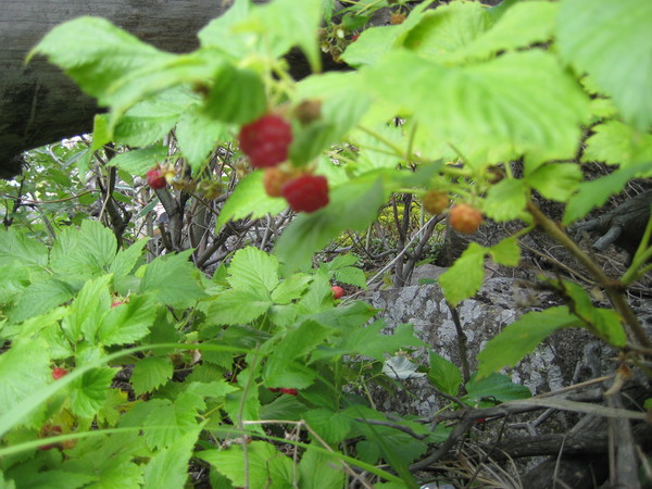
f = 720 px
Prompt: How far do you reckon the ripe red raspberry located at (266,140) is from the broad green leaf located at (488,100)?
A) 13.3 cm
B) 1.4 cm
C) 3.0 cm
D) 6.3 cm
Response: D) 6.3 cm

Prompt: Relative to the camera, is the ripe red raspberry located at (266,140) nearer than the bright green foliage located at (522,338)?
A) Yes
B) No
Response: A) Yes

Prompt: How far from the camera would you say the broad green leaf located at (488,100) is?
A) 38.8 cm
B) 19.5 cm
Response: B) 19.5 cm

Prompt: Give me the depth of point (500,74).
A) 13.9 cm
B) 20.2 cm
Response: B) 20.2 cm

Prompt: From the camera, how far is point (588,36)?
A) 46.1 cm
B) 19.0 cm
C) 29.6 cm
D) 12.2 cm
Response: B) 19.0 cm

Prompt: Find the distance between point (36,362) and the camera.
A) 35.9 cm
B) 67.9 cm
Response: A) 35.9 cm

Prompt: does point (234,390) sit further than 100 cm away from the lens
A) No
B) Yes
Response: A) No

